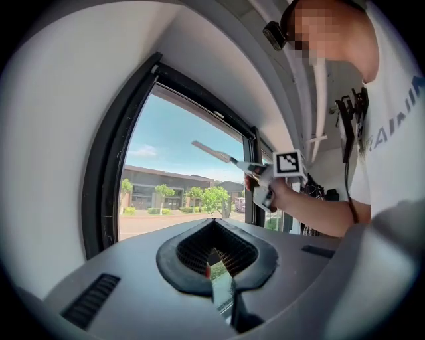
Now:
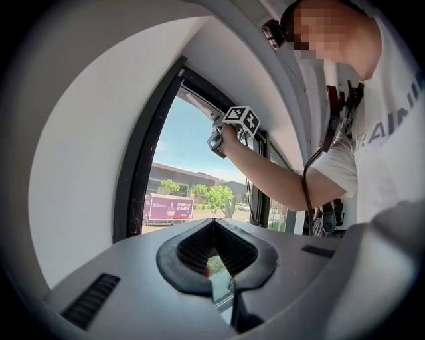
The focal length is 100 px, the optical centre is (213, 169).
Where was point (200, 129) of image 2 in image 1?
[180, 128]
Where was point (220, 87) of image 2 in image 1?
[202, 82]
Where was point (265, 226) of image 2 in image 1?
[262, 226]
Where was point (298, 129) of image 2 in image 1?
[289, 123]
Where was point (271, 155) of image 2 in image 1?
[263, 151]
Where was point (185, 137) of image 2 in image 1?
[163, 138]
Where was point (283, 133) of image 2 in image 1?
[273, 128]
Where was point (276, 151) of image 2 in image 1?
[268, 147]
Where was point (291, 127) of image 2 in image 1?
[281, 120]
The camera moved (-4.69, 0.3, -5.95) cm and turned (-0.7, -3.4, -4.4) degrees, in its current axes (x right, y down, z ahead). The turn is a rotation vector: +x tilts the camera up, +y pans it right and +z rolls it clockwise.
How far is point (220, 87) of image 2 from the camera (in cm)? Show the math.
In image 1: (202, 82)
Lens distortion: too large to triangulate
Depth ≈ 54.2 cm
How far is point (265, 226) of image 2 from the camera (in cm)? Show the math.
In image 1: (262, 226)
Lens distortion: too large to triangulate
Depth ≈ 72.0 cm
